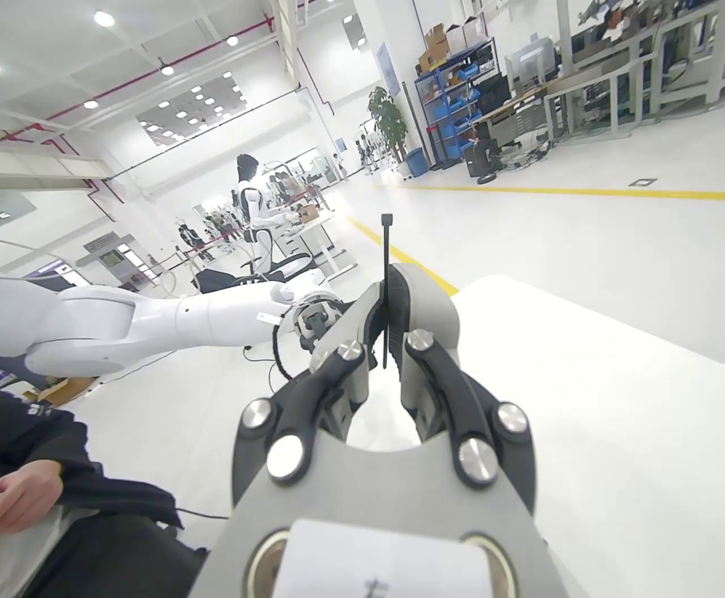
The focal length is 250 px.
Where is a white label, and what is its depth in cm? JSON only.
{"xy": [328, 559], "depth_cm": 4.4}
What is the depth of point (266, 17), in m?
5.497
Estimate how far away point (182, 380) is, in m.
2.407
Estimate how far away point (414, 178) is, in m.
5.379
